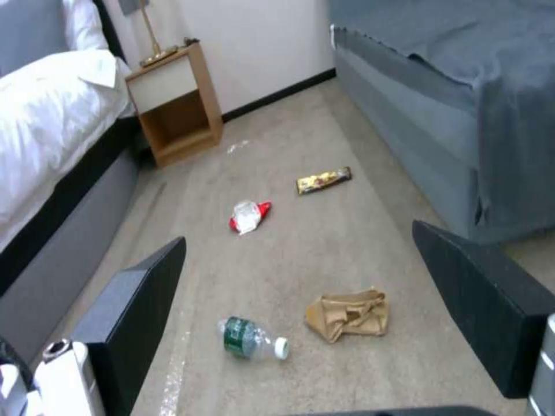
Judging from the image, the red-and-white wrapper located at (248, 215) is about 12 cm long.
Weighing the green bottle against the gold-brown bar wrapper located at (324, 179) for camera distance, the nearer is the green bottle.
The Euclidean distance from the gold-brown bar wrapper located at (324, 179) to the green bottle measures 57 cm.
